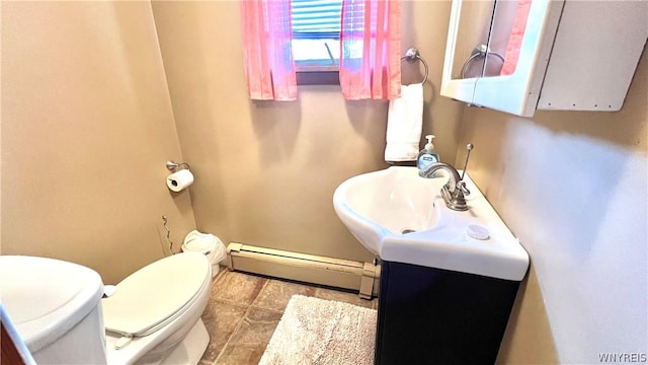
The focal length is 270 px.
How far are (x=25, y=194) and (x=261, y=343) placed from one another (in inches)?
44.3

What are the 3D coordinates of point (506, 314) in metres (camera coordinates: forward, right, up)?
(0.74, 0.51, -0.37)

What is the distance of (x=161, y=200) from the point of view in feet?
4.87

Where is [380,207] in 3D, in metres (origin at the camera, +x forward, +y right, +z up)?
(1.16, 0.24, -0.11)

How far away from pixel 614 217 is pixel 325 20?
1.21 m

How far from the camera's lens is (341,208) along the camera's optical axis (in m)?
0.89

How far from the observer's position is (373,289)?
5.12 feet

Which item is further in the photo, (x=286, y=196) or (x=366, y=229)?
(x=286, y=196)

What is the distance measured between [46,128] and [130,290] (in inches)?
27.1

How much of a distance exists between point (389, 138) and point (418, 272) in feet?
2.23

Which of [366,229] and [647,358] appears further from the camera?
[366,229]

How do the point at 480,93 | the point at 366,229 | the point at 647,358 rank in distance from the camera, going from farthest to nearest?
the point at 366,229 → the point at 480,93 → the point at 647,358

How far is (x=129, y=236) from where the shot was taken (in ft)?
4.28

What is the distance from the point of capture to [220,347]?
1317 mm

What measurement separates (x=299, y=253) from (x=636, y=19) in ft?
5.16

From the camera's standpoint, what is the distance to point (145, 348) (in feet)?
3.06

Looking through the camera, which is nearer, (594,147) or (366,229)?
(594,147)

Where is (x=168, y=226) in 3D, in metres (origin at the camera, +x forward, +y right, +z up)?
(1.55, -0.91, -0.26)

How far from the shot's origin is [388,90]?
1.17m

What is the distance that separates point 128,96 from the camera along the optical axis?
1.24 meters

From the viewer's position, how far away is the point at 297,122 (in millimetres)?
1391

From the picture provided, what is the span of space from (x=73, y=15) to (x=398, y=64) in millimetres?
1280

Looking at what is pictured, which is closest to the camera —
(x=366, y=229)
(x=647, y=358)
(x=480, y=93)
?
(x=647, y=358)
